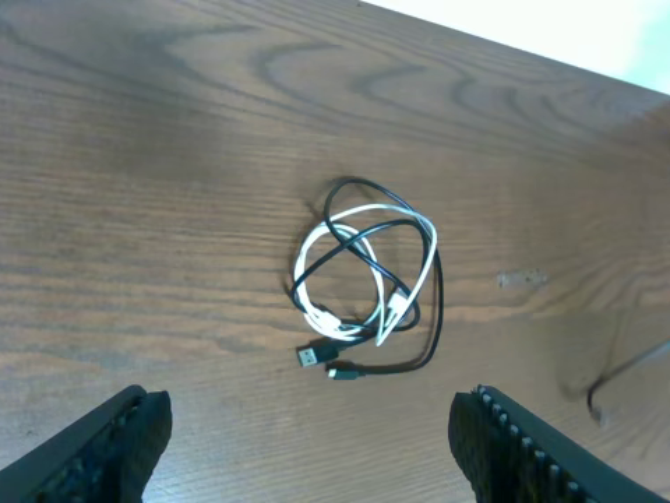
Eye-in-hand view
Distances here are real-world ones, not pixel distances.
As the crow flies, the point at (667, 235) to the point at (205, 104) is 703mm.
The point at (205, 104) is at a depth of 367mm.
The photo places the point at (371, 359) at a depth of 395mm.
